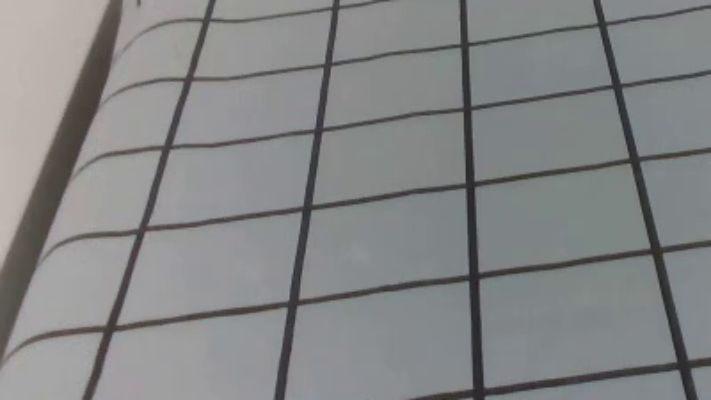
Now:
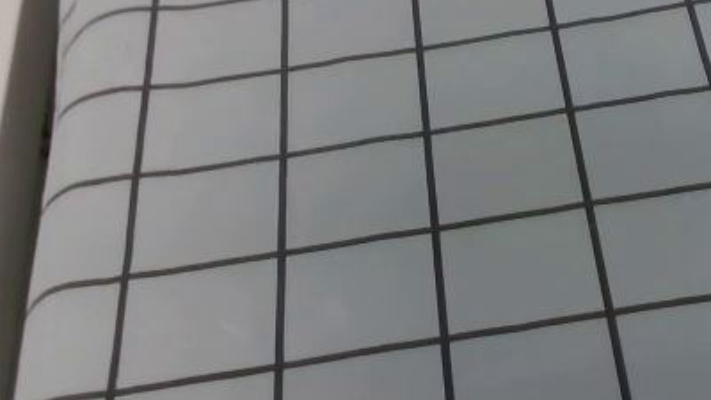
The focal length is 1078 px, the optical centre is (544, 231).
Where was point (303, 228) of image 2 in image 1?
[331, 187]
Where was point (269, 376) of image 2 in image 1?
[281, 312]
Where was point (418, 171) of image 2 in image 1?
[456, 139]
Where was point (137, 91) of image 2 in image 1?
[179, 81]
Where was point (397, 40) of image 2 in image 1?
[442, 39]
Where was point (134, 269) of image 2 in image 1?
[152, 223]
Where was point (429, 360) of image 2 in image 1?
[455, 296]
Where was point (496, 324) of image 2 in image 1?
[531, 263]
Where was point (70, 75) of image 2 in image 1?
[116, 75]
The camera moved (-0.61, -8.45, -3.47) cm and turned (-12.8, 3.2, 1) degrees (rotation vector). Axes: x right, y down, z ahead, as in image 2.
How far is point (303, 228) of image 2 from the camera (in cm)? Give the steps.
Match in image 1: (331, 187)
Lens distortion: small
Corrected for the turn = (331, 187) rotated by (12.8, -3.2, -1) degrees = (256, -58)
Parallax in y = -58 − 228 = -286 px
Pixels from centre = -58 − 231 = -289 px
Depth = (focal length × move down − pixels from centre × move ahead) / parallax = (1078 × (-8.45) − (-289) × (-3.47)) / (-286) = (-9109.1 − 1002.83) / (-286) = -10111.93 / (-286) = 35.4 cm
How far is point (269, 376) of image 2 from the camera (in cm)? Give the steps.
Match in image 1: (281, 312)
Lens distortion: small
Corrected for the turn = (281, 312) rotated by (12.8, -3.2, -1) degrees = (213, 74)
Parallax in y = 74 − 376 = -302 px
Pixels from centre = 74 − 231 = -157 px
Depth = (focal length × move down − pixels from centre × move ahead) / parallax = (1078 × (-8.45) − (-157) × (-3.47)) / (-302) = (-9109.1 − 544.79) / (-302) = -9653.89 / (-302) = 32.0 cm
